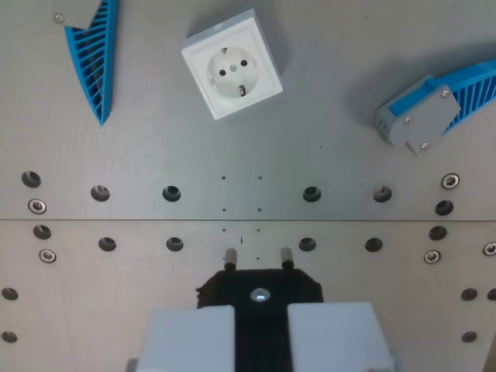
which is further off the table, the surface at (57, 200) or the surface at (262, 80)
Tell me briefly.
It's the surface at (262, 80).
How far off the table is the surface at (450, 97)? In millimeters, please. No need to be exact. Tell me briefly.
Its height is 39 mm.
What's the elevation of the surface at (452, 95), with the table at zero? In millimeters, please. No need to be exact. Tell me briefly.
Its height is 39 mm.
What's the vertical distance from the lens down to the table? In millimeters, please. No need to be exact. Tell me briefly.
The camera is at 417 mm.
